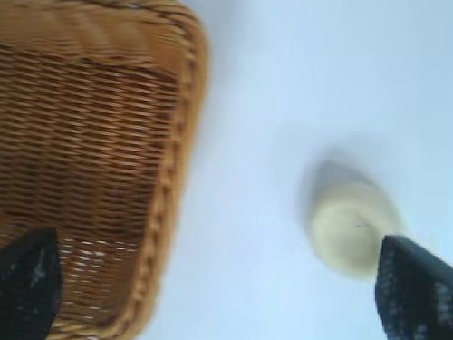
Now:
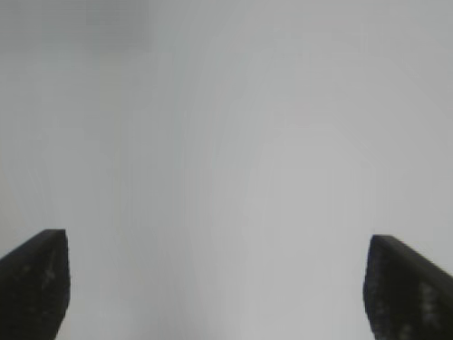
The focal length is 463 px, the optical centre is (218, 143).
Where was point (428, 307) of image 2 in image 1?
on the gripper
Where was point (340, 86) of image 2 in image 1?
out of view
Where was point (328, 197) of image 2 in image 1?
out of view
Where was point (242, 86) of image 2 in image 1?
out of view
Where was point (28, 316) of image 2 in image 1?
on the gripper
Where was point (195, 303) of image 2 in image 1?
out of view
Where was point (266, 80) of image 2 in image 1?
out of view
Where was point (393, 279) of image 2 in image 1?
on the gripper
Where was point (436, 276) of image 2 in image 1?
on the gripper
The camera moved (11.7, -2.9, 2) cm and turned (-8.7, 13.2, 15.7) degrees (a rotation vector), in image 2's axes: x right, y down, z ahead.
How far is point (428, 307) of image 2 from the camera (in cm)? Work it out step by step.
In image 1: it moves with the camera, so can't triangulate
Depth ≈ 9.2 cm
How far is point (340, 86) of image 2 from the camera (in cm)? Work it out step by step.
In image 1: out of view, so can't triangulate
Depth ≈ 30.1 cm
